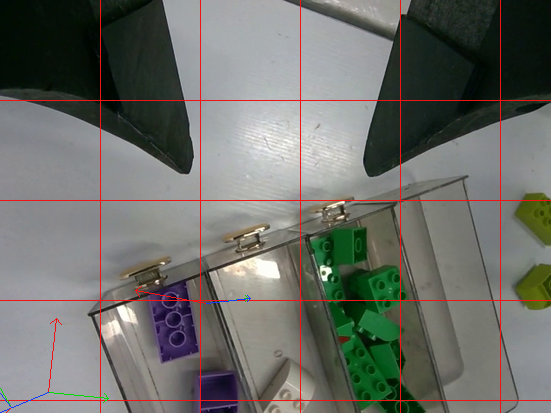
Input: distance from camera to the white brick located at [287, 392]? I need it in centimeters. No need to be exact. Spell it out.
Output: Twenty-nine centimetres
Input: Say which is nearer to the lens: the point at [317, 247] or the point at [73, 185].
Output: The point at [73, 185]
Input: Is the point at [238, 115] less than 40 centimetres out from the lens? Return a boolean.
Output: True
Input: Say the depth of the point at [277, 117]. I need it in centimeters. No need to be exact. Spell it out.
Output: Thirty-two centimetres
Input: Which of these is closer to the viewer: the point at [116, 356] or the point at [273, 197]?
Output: The point at [116, 356]
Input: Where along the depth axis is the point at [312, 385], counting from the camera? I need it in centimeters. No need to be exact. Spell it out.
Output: Thirty-one centimetres
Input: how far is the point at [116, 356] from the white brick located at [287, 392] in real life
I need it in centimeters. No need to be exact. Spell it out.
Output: Fifteen centimetres
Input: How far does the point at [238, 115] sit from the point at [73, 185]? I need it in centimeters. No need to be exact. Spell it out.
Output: Fifteen centimetres
